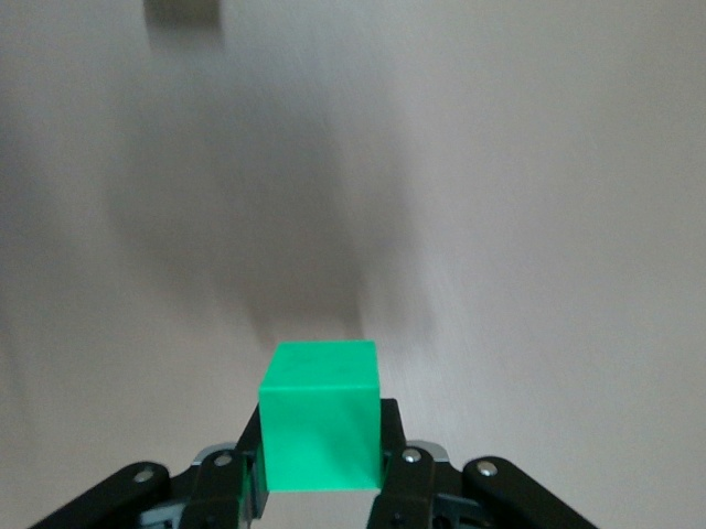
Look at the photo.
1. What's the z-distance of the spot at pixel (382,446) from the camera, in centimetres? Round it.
about 13 cm
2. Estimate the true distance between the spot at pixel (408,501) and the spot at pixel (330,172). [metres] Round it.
about 0.14 m
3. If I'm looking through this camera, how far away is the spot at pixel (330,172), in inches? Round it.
about 8 in
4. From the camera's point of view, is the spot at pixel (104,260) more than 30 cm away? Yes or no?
no
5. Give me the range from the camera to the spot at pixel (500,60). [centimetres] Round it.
about 19 cm
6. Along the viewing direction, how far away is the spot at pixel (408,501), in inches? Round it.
about 4 in
